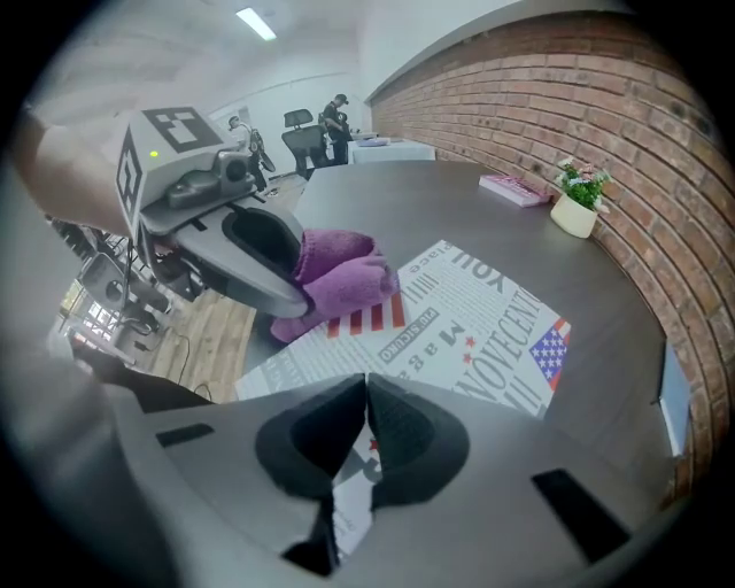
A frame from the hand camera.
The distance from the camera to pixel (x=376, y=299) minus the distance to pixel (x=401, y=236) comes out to -6.3 in.
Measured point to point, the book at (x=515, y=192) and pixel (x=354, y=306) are 21.4 in apart.
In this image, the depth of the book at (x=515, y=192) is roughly 13.6 in.
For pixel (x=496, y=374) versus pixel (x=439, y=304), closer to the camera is pixel (x=496, y=374).
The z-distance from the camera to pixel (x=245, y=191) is 4.7 in.
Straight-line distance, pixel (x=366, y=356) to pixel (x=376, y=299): 1.7 in.
